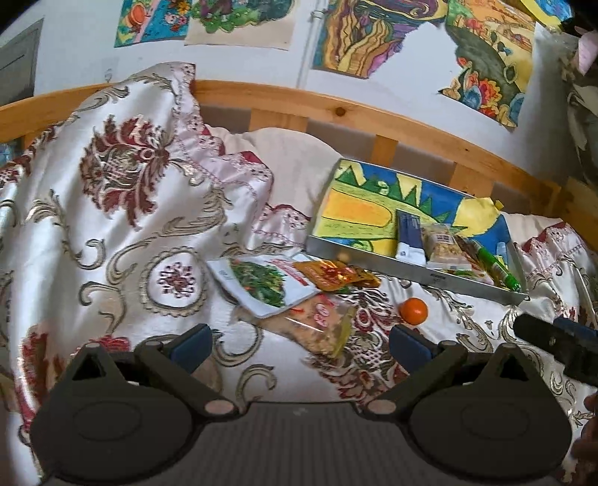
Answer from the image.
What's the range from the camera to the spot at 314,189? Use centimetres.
49.6 centimetres

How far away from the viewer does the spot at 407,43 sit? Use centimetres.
43.7 centimetres

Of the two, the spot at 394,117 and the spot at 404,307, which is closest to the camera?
the spot at 404,307

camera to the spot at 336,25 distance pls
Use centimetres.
43.4 centimetres

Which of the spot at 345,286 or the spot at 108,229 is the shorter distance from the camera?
the spot at 108,229

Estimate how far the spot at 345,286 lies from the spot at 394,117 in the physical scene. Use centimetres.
37.5 centimetres

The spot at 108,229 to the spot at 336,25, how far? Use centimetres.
58.3 centimetres

